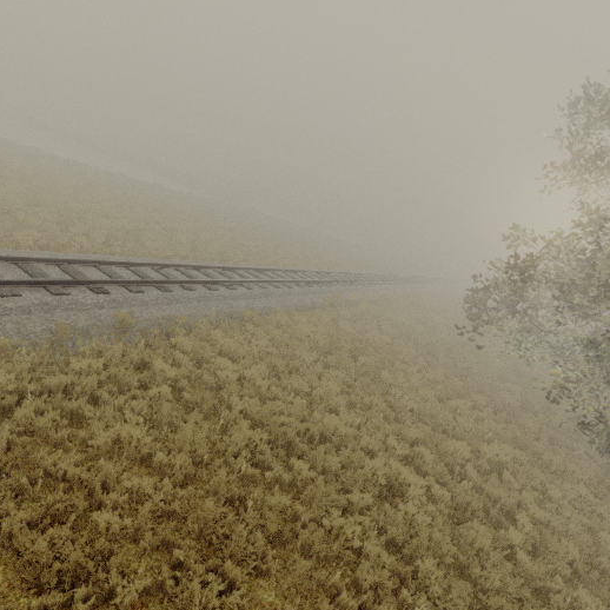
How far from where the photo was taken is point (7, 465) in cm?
465

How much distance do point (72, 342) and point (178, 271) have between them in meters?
6.73

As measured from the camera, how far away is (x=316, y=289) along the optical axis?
808 inches

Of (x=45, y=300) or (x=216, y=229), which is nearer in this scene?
(x=45, y=300)

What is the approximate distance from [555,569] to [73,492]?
8.72 m

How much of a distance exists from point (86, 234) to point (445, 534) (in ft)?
55.8

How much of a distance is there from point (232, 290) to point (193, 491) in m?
9.77

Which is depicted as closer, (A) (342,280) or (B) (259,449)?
(B) (259,449)

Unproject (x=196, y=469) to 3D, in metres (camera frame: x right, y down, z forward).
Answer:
(-1.93, 2.92, 6.55)

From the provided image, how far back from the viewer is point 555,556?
724 cm

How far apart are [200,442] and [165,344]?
3.34 metres

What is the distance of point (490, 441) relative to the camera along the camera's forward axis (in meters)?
11.8

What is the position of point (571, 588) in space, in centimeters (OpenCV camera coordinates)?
(473, 504, 660)

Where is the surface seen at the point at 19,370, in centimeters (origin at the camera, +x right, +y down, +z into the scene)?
(-512, 118, 665)

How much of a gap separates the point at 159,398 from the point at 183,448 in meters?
1.61

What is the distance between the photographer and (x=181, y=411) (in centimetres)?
743

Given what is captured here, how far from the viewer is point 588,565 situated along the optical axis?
7.44 metres

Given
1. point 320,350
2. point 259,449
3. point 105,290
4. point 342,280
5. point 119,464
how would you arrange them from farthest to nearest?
point 342,280, point 320,350, point 105,290, point 259,449, point 119,464

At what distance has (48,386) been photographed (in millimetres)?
6769

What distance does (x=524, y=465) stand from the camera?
31.8 feet

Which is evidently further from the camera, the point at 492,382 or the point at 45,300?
the point at 492,382

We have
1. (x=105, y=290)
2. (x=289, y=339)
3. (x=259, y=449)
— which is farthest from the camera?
(x=289, y=339)
